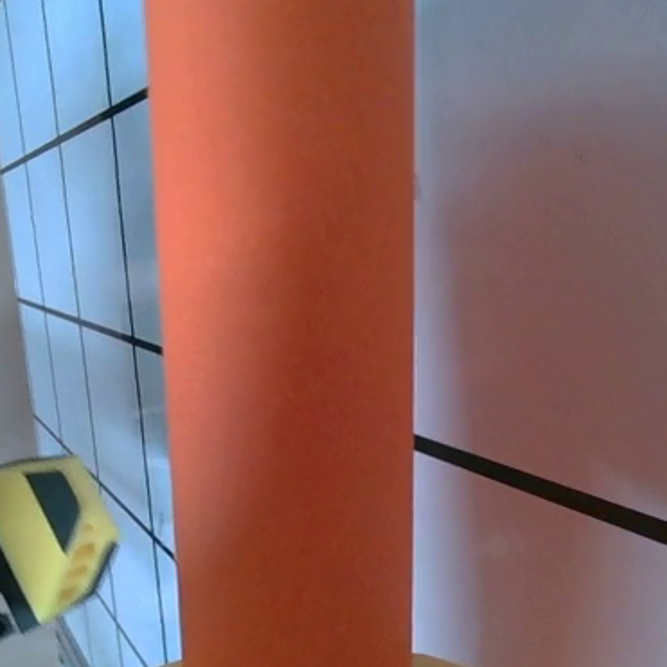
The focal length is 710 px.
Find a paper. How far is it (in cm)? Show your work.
Location: (283, 351)
Edges: (169, 422), (412, 422)
Size in the image = 412 - 169 = 243 px
Real size ~ 1.8 cm
Depth = focal length * real size / size in the image = 710 * 1.8 / 243 = 5.3 cm
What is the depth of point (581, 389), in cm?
12.1
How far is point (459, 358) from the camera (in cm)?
14.6
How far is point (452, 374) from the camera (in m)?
0.15
